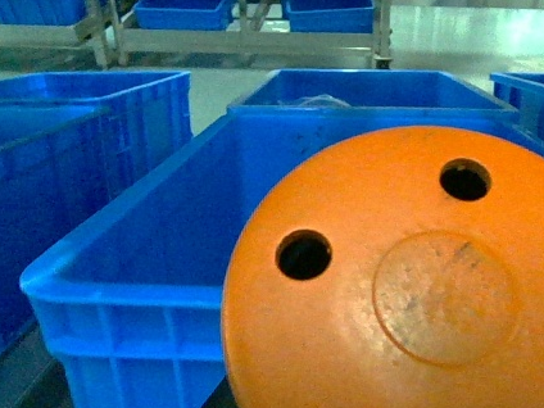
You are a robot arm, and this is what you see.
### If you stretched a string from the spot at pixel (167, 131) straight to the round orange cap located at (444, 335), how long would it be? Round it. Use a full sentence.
The actual distance between the spot at pixel (167, 131) and the round orange cap located at (444, 335) is close to 36 inches.

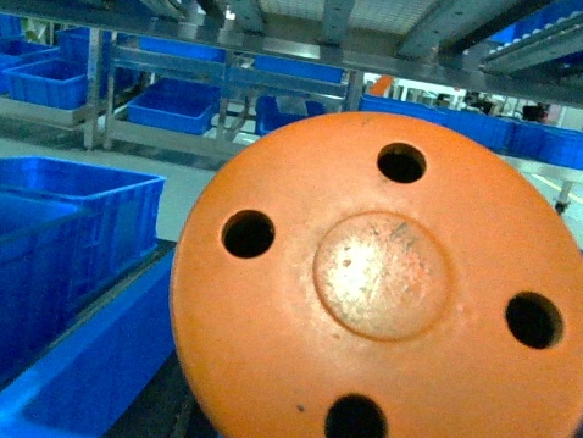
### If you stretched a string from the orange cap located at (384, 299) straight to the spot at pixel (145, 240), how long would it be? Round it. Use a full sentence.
The actual distance between the orange cap located at (384, 299) and the spot at pixel (145, 240) is close to 39 inches.

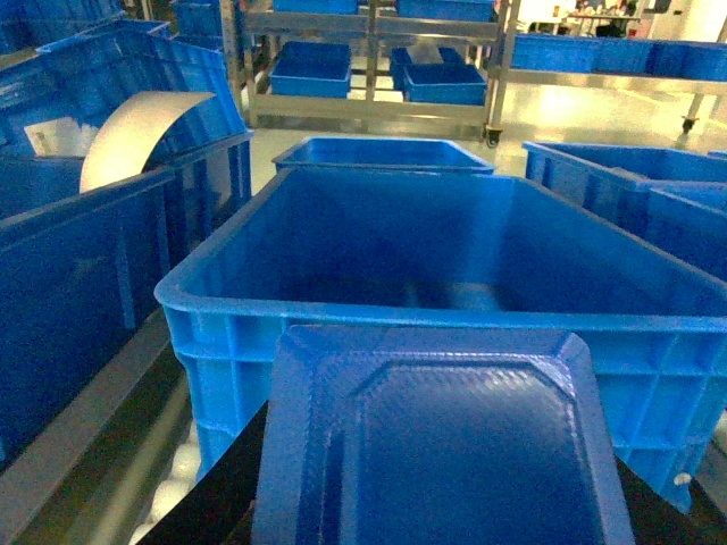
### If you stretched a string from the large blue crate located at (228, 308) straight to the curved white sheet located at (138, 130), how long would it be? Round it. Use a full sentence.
The actual distance between the large blue crate located at (228, 308) and the curved white sheet located at (138, 130) is close to 17 inches.

